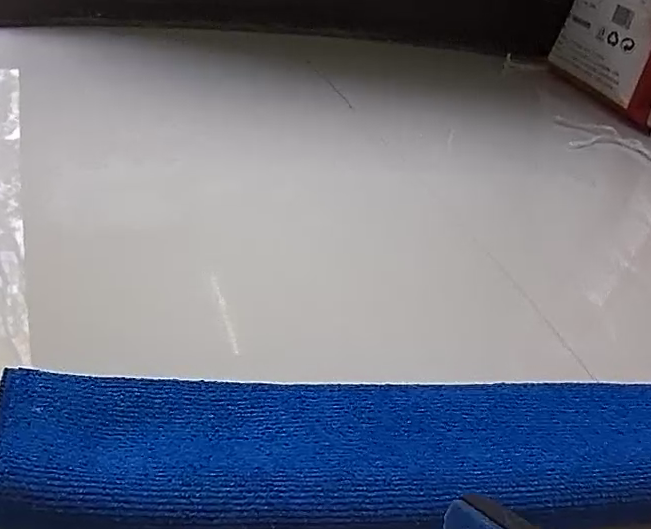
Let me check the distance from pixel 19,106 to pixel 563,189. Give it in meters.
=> The distance of pixel 19,106 from pixel 563,189 is about 0.427 m.
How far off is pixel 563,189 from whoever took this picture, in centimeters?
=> The distance between the lens and pixel 563,189 is 56.3 cm.
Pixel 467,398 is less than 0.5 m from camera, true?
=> Yep
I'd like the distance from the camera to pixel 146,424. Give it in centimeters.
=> In this image, the depth of pixel 146,424 is roughly 23.5 cm.
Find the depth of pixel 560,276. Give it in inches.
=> Relative to the camera, pixel 560,276 sits at a depth of 17.0 in.
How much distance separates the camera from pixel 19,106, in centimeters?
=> The camera is separated from pixel 19,106 by 54.7 cm.
